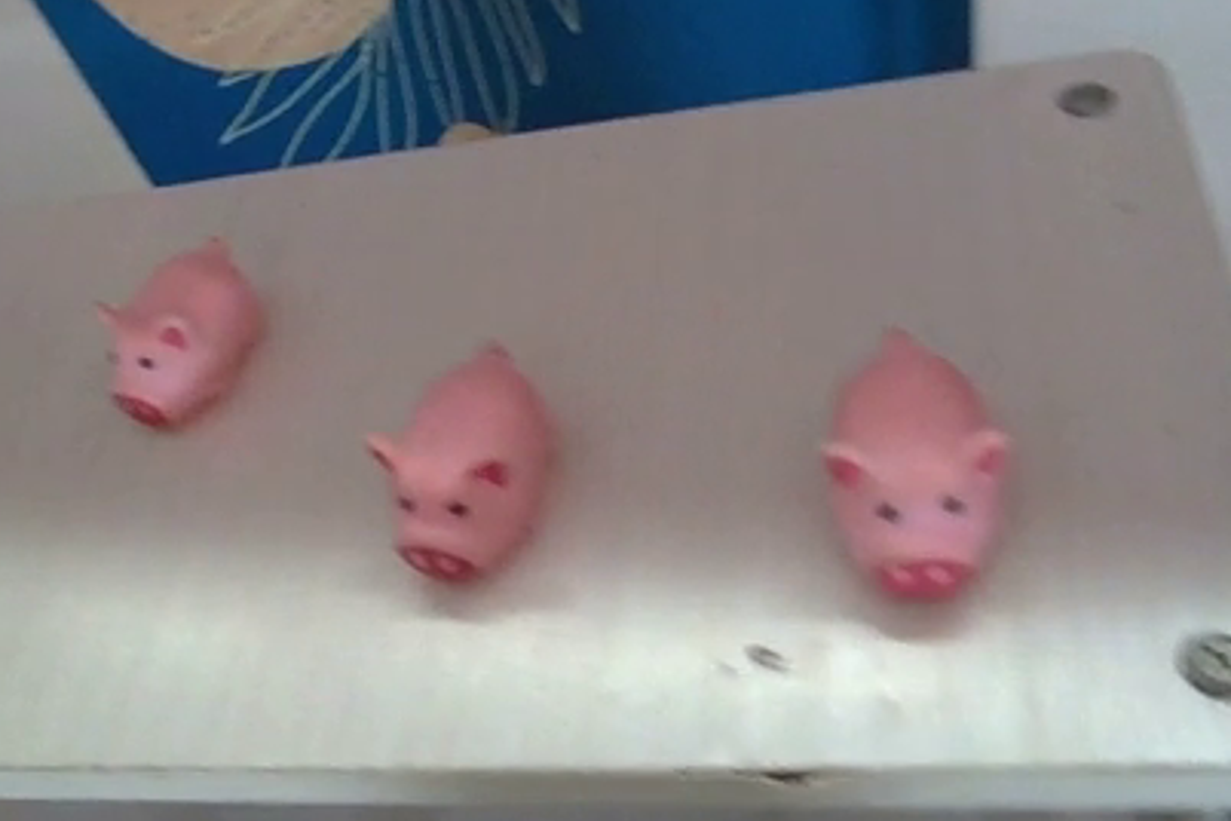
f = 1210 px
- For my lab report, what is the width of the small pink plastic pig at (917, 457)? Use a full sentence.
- The width across the small pink plastic pig at (917, 457) works out to 37 mm.
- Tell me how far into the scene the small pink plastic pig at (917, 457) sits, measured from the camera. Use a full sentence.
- The estimated depth of the small pink plastic pig at (917, 457) from the camera is 213 mm.
